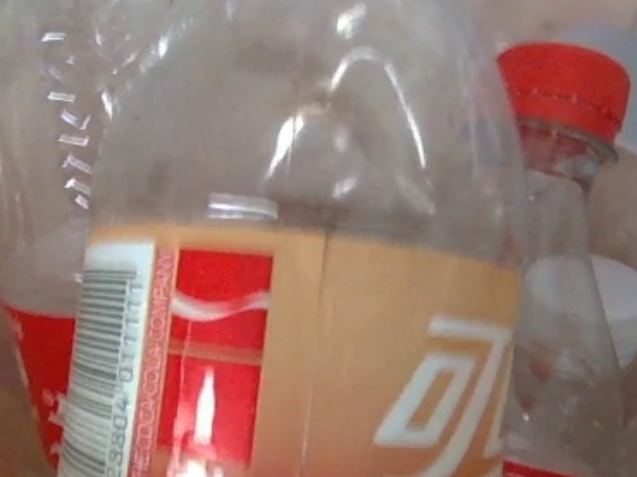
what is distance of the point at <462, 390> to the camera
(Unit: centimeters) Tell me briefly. Close to 8.2 centimetres.
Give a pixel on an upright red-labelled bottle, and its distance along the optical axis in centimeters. <291, 433>, 7.0 centimetres
